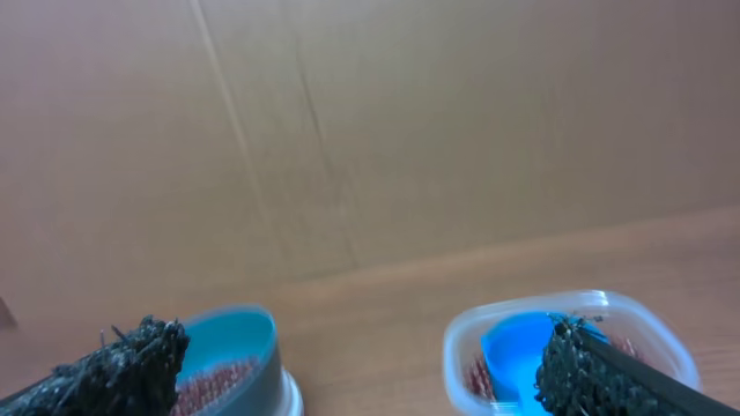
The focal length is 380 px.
Q: The blue bowl at <232, 333>: how far in front of the fingers, along the direction the hand points? Round it.
A: It's 0.24m.
Q: What's the depth to the small blue scoop at <515, 342>? Round it.
A: 0.31m or so.
Q: Checking alignment with the blue bowl at <232, 333>: does the arm go left or right?
A: Left.
